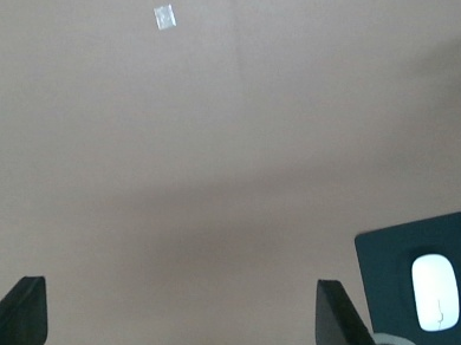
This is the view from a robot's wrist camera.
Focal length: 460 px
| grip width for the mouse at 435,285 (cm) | 5.7 |
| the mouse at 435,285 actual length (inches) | 4.4 |
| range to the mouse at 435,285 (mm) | 639 |
